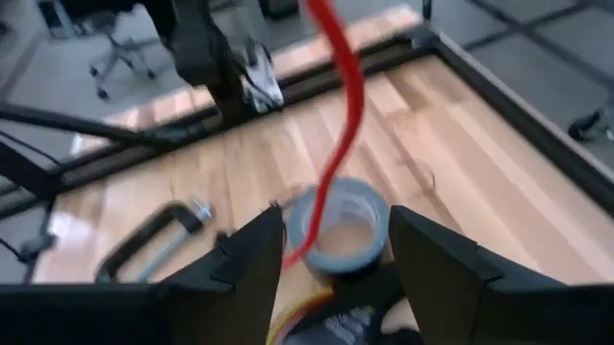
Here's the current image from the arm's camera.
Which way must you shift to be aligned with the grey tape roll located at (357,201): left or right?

right

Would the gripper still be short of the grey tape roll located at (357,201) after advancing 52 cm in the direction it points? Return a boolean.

False

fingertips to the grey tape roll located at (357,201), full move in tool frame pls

Right 4.6 cm; down 9.9 cm; forward 21.7 cm

